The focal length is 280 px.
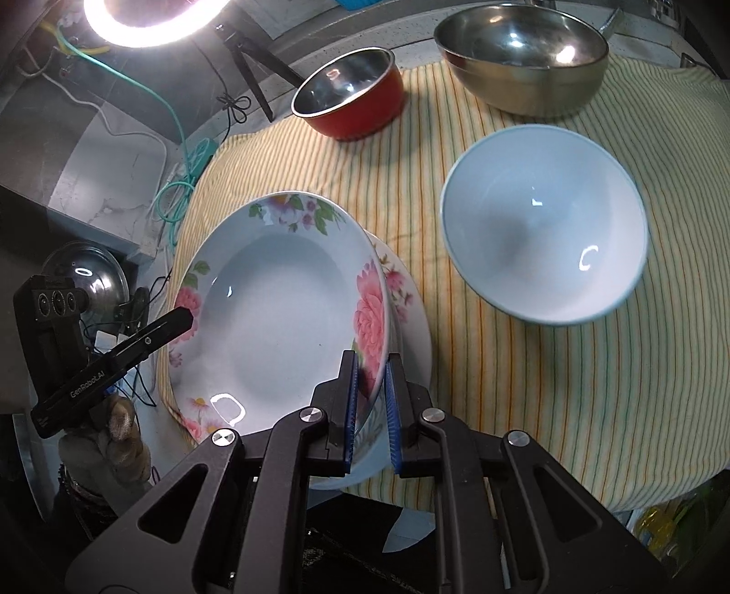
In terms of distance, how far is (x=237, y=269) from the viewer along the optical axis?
0.619 ft

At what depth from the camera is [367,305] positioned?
5.15 inches

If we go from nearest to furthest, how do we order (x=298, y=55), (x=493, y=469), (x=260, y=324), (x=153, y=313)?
1. (x=493, y=469)
2. (x=260, y=324)
3. (x=298, y=55)
4. (x=153, y=313)

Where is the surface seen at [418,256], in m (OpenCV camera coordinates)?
(0.036, -0.023, 0.191)

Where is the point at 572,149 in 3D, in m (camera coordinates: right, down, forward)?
(0.111, -0.075, 0.107)

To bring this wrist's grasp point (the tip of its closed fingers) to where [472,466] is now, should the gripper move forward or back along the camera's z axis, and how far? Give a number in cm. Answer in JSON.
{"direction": "back", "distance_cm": 7.4}

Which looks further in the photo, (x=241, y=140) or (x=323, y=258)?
(x=241, y=140)

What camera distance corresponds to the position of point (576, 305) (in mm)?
100

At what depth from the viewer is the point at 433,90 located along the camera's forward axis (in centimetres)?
22.3

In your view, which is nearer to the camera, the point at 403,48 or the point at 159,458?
the point at 403,48

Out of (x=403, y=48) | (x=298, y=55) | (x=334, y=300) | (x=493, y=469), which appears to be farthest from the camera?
(x=298, y=55)

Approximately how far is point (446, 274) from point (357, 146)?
154 millimetres

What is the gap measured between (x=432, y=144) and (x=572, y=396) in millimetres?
210

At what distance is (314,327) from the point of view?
159 mm

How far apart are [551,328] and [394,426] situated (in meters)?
0.12

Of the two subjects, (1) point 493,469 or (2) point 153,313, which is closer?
(1) point 493,469

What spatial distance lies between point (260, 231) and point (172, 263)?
15.94 inches

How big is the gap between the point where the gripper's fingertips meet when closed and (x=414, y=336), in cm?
3.5

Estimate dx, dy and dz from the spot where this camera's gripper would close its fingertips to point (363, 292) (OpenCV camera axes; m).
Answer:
(-0.002, -0.035, 0.006)

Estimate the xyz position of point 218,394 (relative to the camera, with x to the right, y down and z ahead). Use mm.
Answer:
(-103, 73, 167)

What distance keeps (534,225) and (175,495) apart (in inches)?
8.07

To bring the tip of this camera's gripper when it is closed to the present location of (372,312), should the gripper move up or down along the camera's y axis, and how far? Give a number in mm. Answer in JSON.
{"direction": "up", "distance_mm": 26}

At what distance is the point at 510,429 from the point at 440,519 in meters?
0.12

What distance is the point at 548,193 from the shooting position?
0.440 ft

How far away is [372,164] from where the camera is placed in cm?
22.8

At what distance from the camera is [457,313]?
0.17m

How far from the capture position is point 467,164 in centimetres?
13.3
